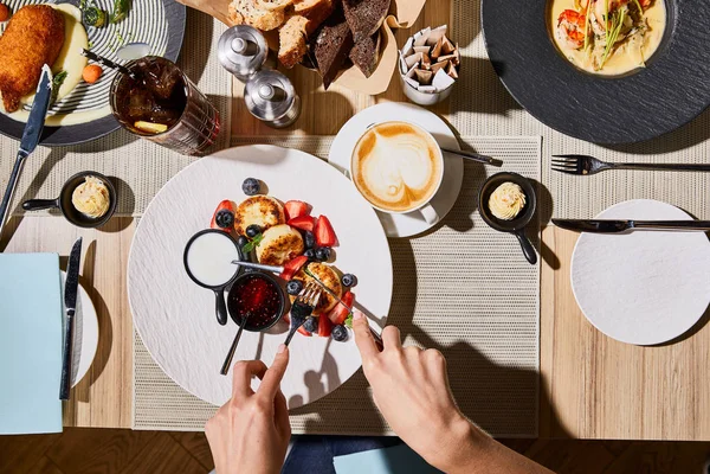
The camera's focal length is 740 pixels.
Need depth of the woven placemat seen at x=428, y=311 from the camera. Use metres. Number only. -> 0.817
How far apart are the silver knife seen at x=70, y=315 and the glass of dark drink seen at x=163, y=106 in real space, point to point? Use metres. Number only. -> 0.255
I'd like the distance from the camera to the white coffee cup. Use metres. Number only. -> 0.767
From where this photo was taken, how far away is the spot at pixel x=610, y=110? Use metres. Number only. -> 0.763
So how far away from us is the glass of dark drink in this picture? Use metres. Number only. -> 0.759
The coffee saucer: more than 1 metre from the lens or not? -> no
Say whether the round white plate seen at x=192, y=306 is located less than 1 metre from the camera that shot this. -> yes
